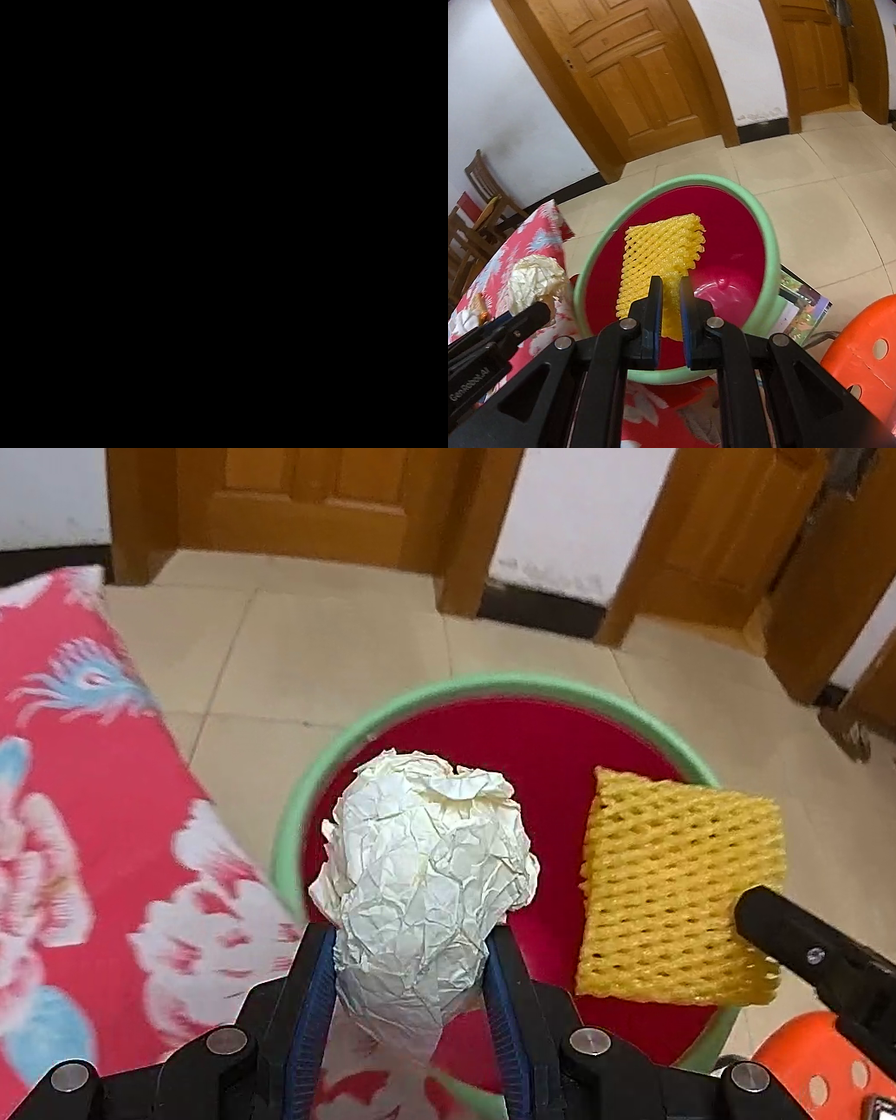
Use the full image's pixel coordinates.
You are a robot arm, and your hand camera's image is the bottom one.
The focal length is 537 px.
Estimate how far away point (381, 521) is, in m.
1.33
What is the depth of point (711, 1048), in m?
0.19
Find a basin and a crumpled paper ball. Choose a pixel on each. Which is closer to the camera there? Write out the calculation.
Basin: pixel (648, 726), depth: about 29.0 cm
Crumpled paper ball: pixel (428, 868), depth: about 10.7 cm
Compare the depths: 10.7 < 29.0
Closer: crumpled paper ball
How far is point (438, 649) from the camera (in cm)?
124.4
